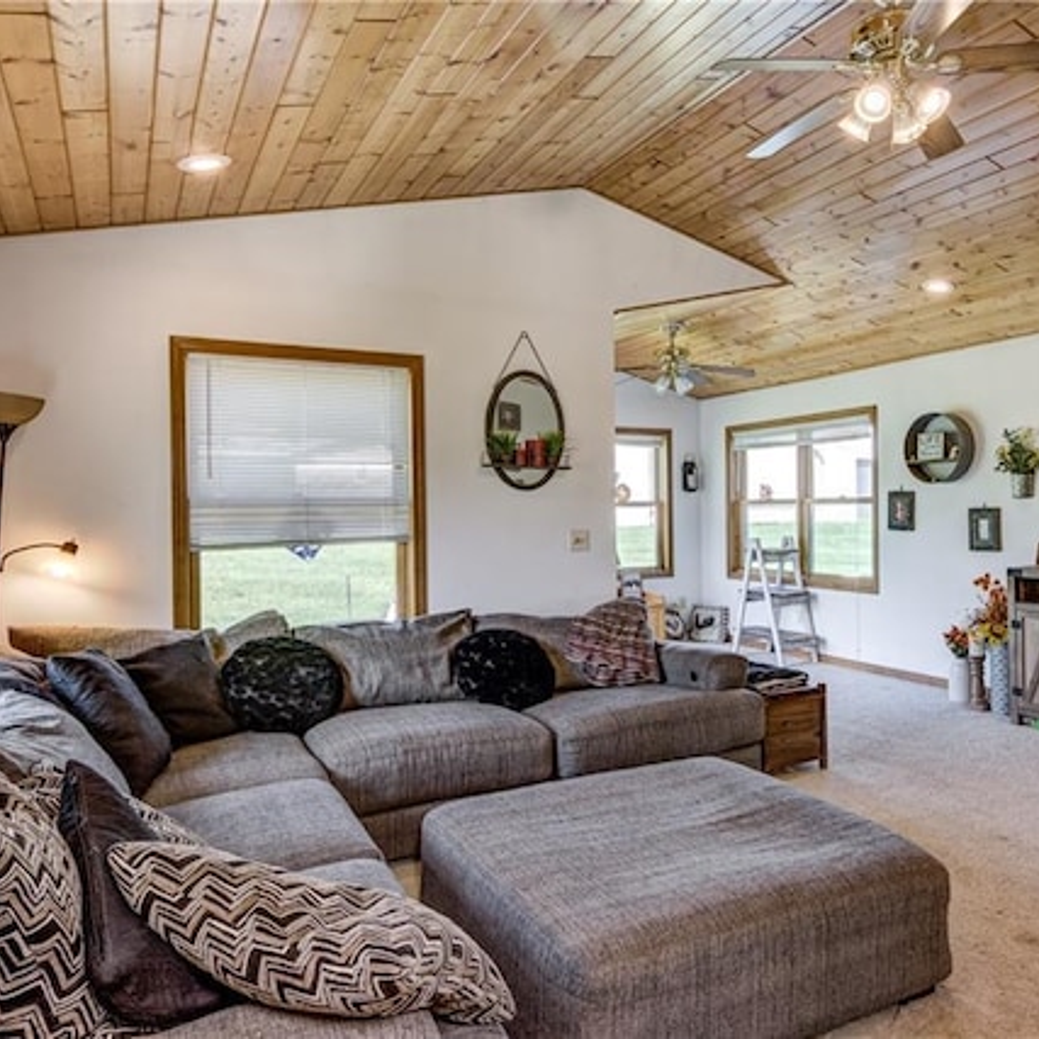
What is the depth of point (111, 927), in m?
1.272
